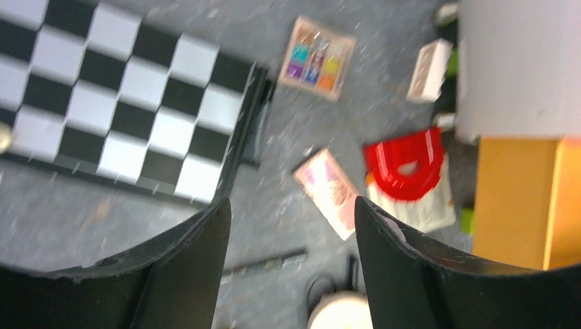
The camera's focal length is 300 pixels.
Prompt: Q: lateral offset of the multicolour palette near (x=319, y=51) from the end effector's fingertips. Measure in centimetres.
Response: 3.1 cm right

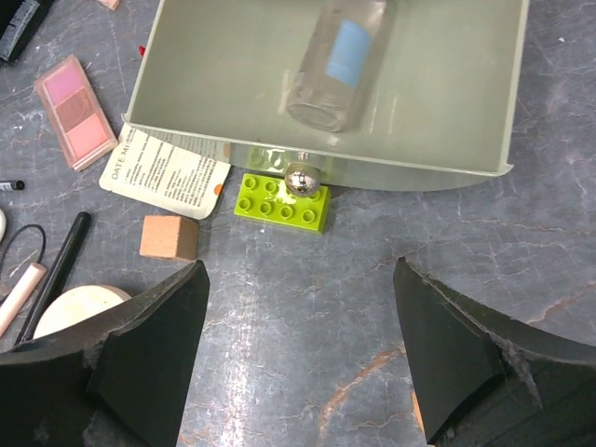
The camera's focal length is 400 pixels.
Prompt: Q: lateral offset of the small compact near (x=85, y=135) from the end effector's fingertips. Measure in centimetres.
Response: 18.6 cm left

